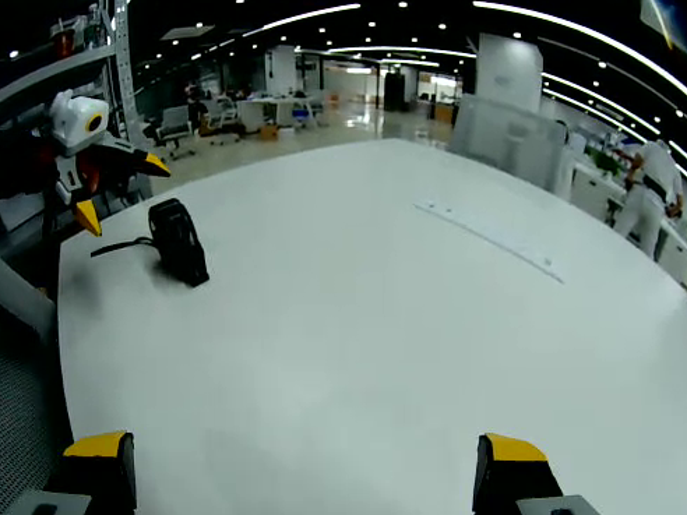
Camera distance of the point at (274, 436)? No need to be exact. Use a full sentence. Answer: The depth of the point at (274, 436) is 7 inches.
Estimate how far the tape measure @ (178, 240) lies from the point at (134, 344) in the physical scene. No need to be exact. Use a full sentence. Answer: distance from the point at (134, 344) to the tape measure @ (178, 240) is roughly 5 inches
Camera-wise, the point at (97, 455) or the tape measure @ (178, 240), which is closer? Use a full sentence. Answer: Out of the point at (97, 455) and the tape measure @ (178, 240), closest to the camera is the point at (97, 455).
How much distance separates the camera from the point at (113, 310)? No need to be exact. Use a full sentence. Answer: The distance between the camera and the point at (113, 310) comes out to 11 inches.
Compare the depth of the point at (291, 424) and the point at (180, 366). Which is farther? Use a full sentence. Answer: Measured from the camera, the farther of the point at (291, 424) and the point at (180, 366) is the point at (180, 366).
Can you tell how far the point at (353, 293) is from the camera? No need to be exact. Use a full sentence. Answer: Looking through the camera, the point at (353, 293) is about 12 inches away.
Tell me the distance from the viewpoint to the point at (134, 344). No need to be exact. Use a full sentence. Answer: The point at (134, 344) appears at a camera distance of 9 inches.
